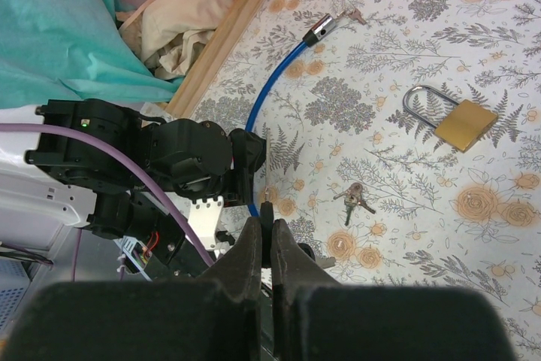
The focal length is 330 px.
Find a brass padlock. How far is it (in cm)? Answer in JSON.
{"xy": [469, 120], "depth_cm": 39.5}
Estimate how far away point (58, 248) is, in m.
0.802
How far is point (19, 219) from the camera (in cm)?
75.1
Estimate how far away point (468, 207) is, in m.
0.382
